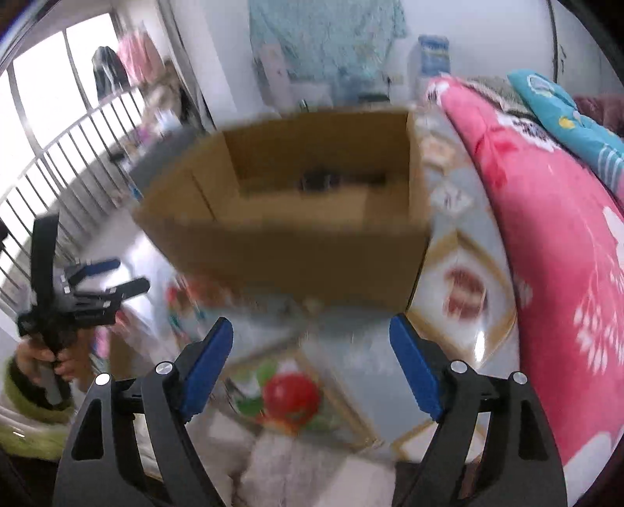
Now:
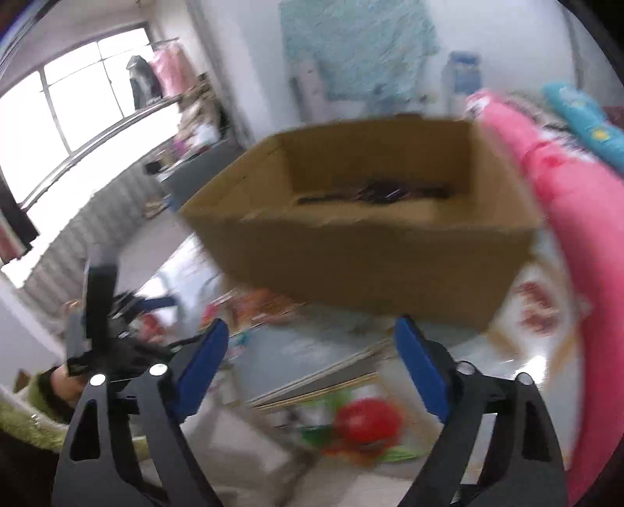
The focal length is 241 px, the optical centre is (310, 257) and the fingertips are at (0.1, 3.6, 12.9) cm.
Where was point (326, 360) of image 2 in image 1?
[257, 339]
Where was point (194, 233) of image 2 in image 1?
[142, 230]
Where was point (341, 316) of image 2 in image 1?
[271, 300]
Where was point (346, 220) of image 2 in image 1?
[269, 224]
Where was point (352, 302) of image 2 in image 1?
[280, 286]
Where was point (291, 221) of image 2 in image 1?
[221, 224]
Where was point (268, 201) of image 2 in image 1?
[215, 194]
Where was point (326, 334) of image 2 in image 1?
[257, 316]
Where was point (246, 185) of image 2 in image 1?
[192, 180]
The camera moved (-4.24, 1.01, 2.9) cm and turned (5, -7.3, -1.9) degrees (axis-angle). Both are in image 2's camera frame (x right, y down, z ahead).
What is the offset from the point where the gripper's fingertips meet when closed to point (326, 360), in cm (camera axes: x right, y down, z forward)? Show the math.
Same point in image 1: (257, 339)
Lens distortion: too large to triangulate
Estimated depth ≈ 19.6 cm
Right of the camera ≈ 1.4 cm
Down from the camera ≈ 9.0 cm
From the fingertips = (right, down, depth) − fingertips = (1.4, 9.0, 19.6) − (0.1, 3.6, 12.9) = (1.3, 5.4, 6.7) cm
Between the fingers? no
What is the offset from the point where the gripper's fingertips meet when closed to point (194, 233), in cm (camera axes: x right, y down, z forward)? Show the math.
Same point in image 1: (142, 230)
Lens distortion: too large to triangulate
Estimated depth ≈ 23.0 cm
Right of the camera ≈ -12.2 cm
Down from the camera ≈ -2.6 cm
From the fingertips = (right, down, depth) − fingertips = (-12.2, -2.6, 23.0) − (0.1, 3.6, 12.9) = (-12.3, -6.2, 10.1) cm
Between the fingers? no
